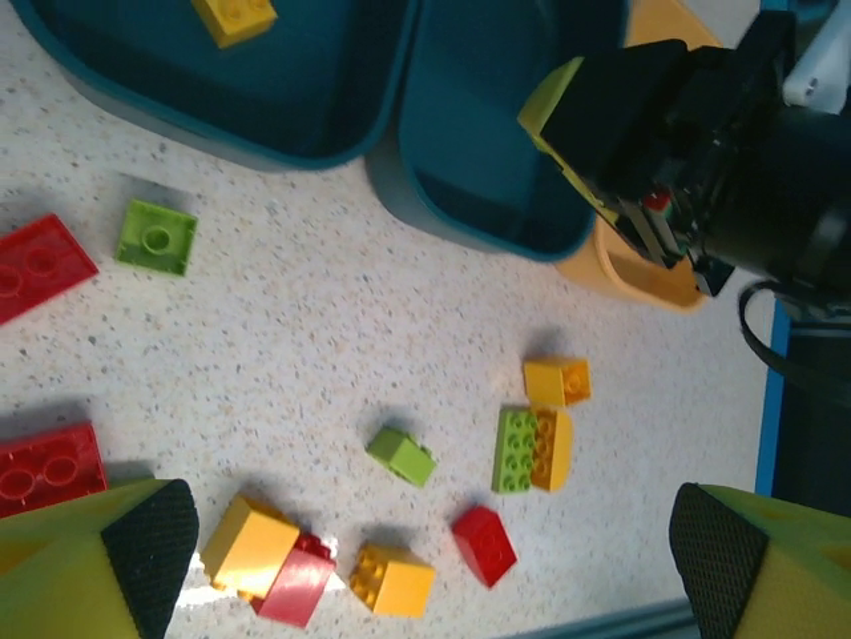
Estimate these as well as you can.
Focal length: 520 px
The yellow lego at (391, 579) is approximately 5.0 cm in width.
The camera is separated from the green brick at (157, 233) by 25.3 cm.
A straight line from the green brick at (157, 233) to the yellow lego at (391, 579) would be 23.9 cm long.
